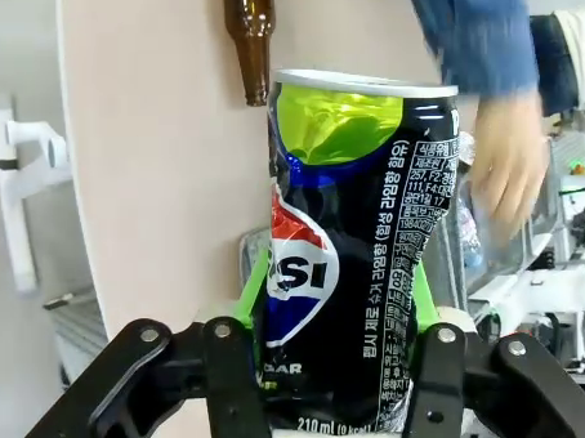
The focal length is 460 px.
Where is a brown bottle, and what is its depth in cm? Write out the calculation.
Location: (248, 9)
Edges: (224, 19), (273, 15)
Apparent span = sqrt((273 - 224)^2 + (19 - 15)^2) = 49 px
Actual span ≈ 5.5 cm
Depth = focal length * actual span / apparent span = 460 * 5.5 / 49 = 51.6 cm
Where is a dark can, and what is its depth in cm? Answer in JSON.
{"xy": [362, 222], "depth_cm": 11.1}
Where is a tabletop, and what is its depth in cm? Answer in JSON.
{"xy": [147, 130], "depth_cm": 42.5}
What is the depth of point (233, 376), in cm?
9.7
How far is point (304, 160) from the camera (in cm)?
10.9
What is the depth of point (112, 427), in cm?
8.9
